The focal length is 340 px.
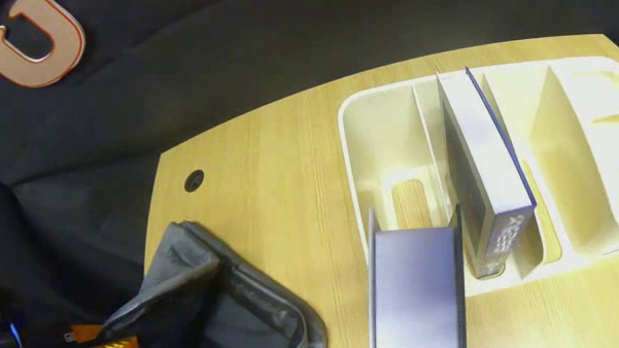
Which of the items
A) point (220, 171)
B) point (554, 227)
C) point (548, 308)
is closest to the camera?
point (548, 308)

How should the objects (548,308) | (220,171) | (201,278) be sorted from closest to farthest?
(548,308), (201,278), (220,171)

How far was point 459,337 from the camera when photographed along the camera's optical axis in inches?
3.68

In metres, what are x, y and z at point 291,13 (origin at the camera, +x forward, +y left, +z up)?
(0.486, 0.049, 0.294)

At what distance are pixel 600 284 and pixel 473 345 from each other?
0.639 ft

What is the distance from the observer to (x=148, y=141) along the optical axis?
0.760m

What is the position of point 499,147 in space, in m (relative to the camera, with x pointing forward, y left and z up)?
(0.206, -0.131, 0.025)

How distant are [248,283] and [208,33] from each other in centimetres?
46.0

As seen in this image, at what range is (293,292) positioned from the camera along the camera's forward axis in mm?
468

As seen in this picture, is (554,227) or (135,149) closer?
(554,227)

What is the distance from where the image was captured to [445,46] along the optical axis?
58.4 centimetres

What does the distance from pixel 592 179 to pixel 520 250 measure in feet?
0.435

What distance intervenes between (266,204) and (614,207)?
20.38 inches

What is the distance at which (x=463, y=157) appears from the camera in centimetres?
24.2

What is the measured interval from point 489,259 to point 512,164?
0.434 feet

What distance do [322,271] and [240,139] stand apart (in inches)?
15.36

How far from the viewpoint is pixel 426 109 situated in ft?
1.204

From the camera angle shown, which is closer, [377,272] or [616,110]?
[377,272]

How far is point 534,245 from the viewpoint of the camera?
26.7 cm

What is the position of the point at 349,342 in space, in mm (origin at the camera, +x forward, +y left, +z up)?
(390, -42, -253)

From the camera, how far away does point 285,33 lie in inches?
20.87

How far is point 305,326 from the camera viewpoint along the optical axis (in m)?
0.408

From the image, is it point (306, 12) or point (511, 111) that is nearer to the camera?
point (511, 111)
